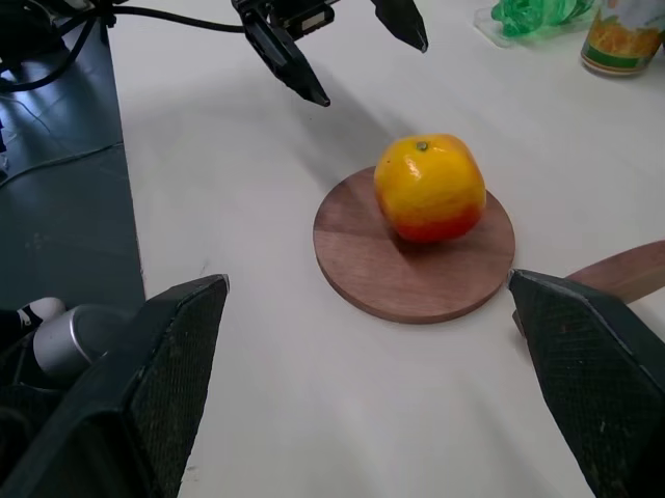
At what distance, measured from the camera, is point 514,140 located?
1.184 feet

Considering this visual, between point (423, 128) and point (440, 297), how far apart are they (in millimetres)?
187

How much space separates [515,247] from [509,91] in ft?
0.67

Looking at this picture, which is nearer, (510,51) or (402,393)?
(402,393)

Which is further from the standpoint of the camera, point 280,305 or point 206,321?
point 280,305

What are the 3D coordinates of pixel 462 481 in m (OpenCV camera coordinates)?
(0.068, 0.119, 0.206)

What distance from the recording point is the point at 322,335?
25.8 cm

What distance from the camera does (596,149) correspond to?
1.145 feet

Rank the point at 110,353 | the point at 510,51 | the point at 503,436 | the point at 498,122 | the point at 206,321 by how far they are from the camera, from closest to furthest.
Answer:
the point at 110,353 < the point at 206,321 < the point at 503,436 < the point at 498,122 < the point at 510,51

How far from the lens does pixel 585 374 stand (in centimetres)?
7.3

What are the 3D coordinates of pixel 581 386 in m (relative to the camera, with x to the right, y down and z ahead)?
(0.046, 0.025, 0.074)

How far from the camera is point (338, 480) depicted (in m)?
0.21

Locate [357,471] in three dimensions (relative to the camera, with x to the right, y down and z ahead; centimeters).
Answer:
(1.6, 11.6, 21.2)

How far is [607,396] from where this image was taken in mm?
67

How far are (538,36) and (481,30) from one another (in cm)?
6.5

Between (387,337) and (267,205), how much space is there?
0.14m

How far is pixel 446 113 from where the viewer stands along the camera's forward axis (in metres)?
0.39

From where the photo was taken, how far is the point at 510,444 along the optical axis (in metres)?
0.21

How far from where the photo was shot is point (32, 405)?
30.4 centimetres

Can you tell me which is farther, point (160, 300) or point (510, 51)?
point (510, 51)

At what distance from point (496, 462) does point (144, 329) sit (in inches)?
8.16

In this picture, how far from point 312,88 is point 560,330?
0.19m

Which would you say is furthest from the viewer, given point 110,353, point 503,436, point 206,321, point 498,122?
point 498,122
